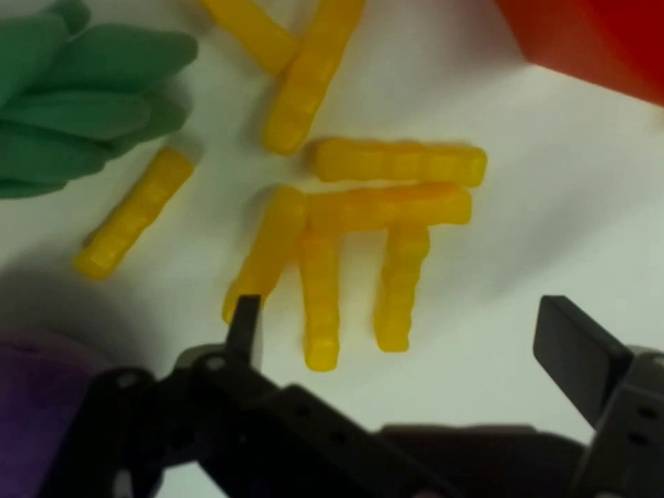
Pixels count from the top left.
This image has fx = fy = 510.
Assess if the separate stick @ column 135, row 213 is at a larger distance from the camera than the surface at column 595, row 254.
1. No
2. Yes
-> 1
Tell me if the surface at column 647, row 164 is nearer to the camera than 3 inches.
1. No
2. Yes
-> 1
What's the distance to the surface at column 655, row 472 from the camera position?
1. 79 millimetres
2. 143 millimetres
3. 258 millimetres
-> 1
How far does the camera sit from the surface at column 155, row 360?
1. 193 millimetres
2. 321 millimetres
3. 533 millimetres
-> 1
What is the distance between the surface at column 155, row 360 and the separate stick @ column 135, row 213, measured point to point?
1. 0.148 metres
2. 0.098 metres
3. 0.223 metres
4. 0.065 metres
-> 4
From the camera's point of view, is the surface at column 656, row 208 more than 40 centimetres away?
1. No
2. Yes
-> 1
